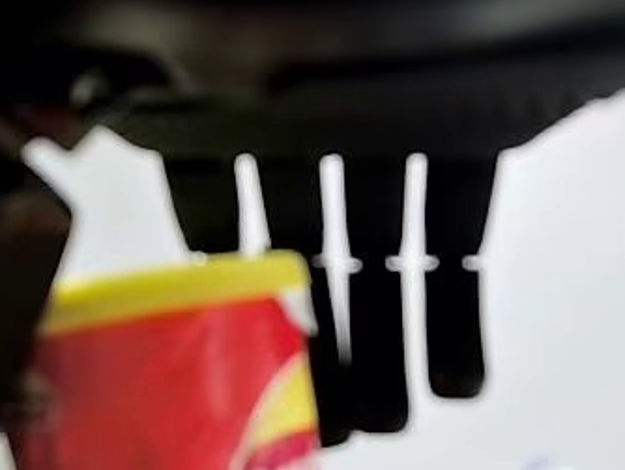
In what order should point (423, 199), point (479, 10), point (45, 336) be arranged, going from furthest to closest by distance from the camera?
point (423, 199) → point (45, 336) → point (479, 10)

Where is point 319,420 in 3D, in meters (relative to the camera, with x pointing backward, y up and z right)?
(-0.113, -0.038, 0.001)

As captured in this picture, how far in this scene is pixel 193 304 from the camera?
0.079 m

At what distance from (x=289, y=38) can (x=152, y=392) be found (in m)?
0.049

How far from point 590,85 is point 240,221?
0.256ft

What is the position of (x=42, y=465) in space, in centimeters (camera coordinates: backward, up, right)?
(-8.0, -3.2, -3.8)

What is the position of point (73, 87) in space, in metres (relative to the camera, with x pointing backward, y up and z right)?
(-0.065, 0.015, -0.025)

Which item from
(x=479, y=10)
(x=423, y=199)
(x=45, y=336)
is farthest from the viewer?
(x=423, y=199)

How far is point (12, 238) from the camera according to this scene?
0.070 m

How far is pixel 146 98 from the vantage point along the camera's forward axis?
0.071 m

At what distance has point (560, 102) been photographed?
68 mm

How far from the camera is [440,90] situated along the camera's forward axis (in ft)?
0.213

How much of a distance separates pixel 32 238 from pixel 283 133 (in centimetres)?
3.4

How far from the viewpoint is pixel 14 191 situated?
0.230ft

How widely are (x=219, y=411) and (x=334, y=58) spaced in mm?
49

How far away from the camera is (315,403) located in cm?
11.1

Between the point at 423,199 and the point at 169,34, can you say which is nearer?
the point at 169,34

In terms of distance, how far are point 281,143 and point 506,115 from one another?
32mm

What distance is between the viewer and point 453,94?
0.066 m

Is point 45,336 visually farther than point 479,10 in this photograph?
Yes

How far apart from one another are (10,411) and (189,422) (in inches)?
0.95

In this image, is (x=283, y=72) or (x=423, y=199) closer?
(x=283, y=72)

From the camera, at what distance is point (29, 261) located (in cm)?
7.2
